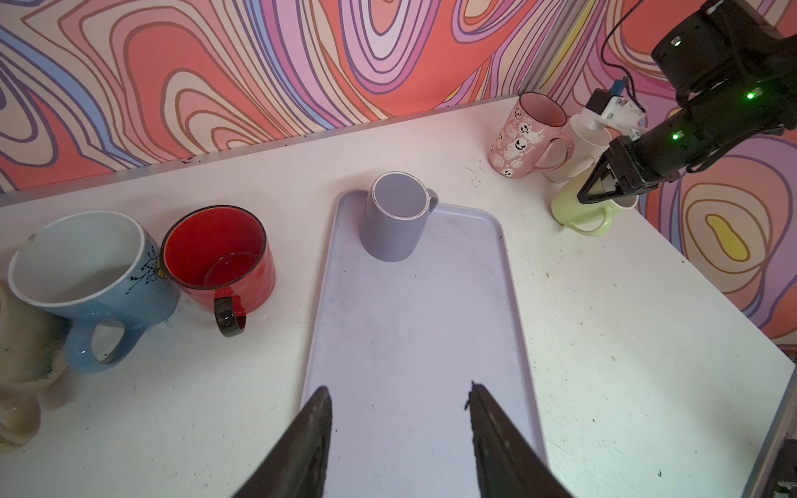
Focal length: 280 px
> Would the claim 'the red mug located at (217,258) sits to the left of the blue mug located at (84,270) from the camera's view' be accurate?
No.
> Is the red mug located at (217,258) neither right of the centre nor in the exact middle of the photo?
Yes.
